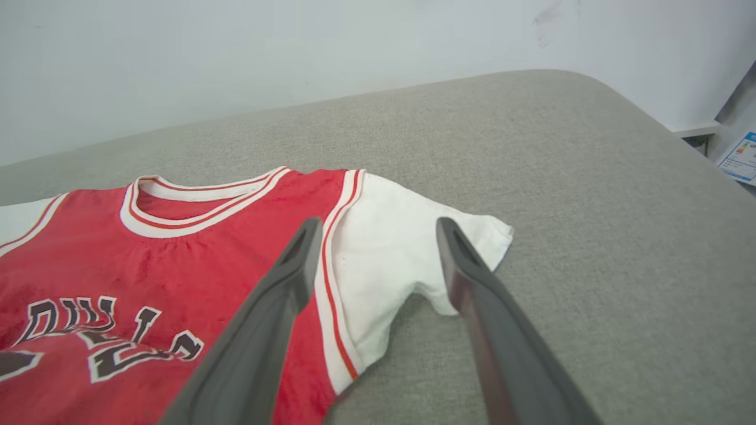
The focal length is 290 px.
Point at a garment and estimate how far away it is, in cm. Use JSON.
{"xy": [134, 261], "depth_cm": 21.7}
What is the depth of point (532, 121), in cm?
30.0
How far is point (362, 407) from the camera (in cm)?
15.3
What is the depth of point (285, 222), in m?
0.230
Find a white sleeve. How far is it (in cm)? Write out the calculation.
Pixel: (387, 263)
Endpoints: (359, 354), (440, 204)
Span in the image = sqrt((440 - 359)^2 + (354 - 204)^2) = 170 px
Real span ≈ 11.9 cm
Depth = focal length * real span / span in the image = 290 * 11.9 / 170 = 20.3 cm
